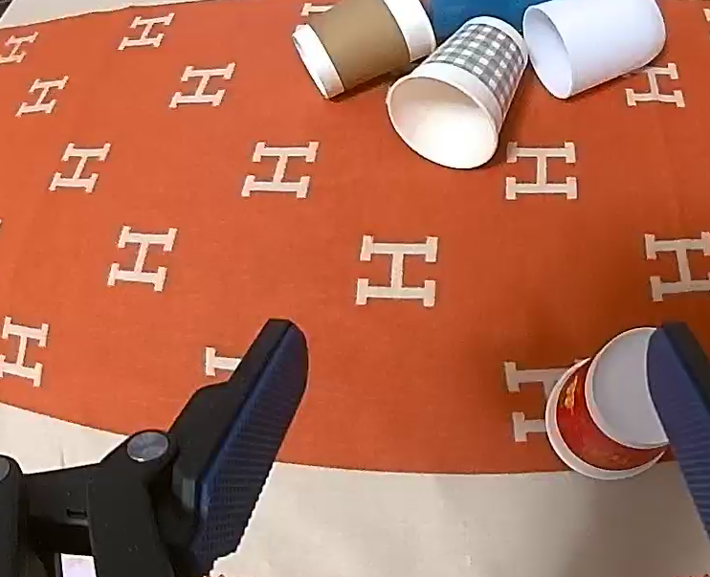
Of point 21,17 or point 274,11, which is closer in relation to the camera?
point 274,11

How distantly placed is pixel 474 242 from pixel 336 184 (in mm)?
101

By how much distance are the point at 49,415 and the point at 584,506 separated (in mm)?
333

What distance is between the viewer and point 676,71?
380 millimetres

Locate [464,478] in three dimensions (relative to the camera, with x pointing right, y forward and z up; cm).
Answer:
(5.4, 30.4, -10.4)

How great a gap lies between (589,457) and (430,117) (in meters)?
0.23

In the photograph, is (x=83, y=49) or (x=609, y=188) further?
(x=83, y=49)

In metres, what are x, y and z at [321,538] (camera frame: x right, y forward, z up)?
(-0.023, 0.304, -0.137)

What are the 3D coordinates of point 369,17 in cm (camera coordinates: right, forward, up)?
(0.5, 36.9, 18.1)

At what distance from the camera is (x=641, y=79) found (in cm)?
38.2

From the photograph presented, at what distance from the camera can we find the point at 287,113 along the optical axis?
42.0 cm

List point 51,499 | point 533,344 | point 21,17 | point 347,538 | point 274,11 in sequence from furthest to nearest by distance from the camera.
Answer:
point 21,17 → point 274,11 → point 533,344 → point 347,538 → point 51,499

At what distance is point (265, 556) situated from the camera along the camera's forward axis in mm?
304

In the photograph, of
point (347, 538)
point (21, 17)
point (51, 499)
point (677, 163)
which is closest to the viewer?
point (51, 499)

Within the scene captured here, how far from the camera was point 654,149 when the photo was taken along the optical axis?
35.8 centimetres

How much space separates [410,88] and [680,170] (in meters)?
0.19

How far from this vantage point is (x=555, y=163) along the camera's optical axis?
0.37 m

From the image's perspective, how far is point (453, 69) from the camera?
32.5 cm

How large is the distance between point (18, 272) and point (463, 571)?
1.207 feet

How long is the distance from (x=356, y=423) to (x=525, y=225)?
6.27 inches

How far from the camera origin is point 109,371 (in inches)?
14.30

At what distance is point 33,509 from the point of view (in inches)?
3.38

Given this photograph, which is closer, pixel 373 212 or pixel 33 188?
pixel 373 212
